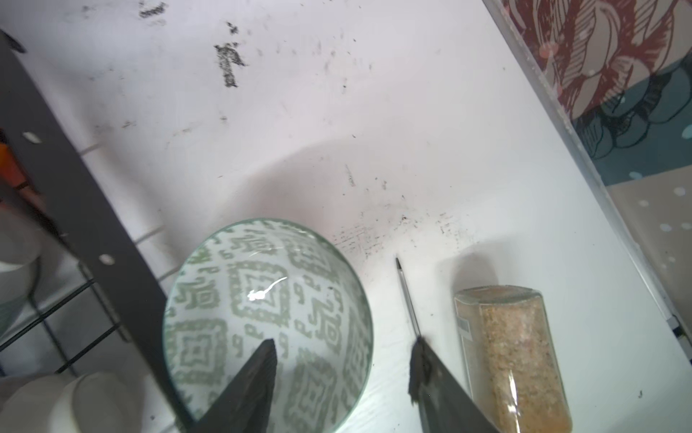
If this photo were placed immediately to the left of another photo, would the spice jar be closer to the join than to this photo's outer edge?
Yes.
Would shifting the gripper slightly leftward, as seen by the camera, bring it nearer to the spice jar?
No.
